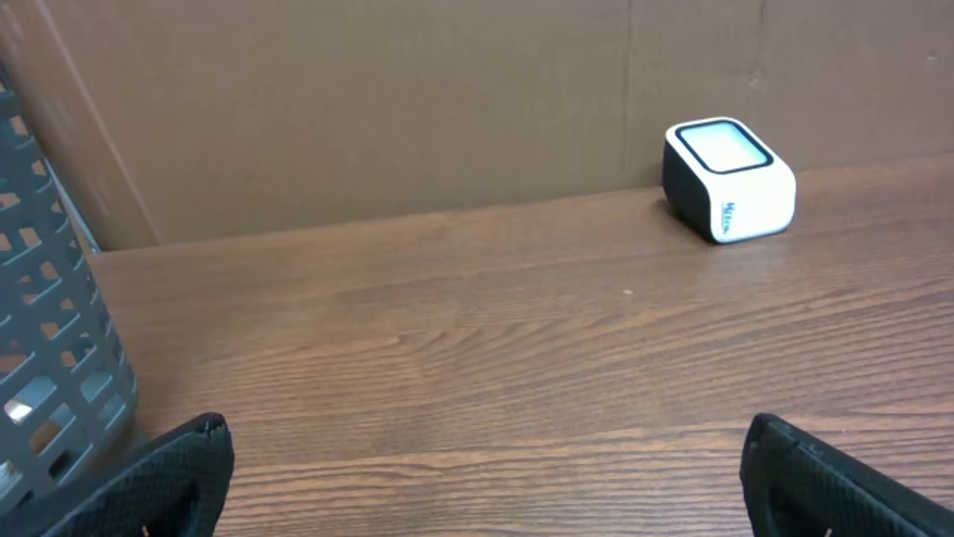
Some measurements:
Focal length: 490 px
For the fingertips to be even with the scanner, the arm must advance 37.3 cm.
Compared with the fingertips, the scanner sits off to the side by 23.5 cm right.
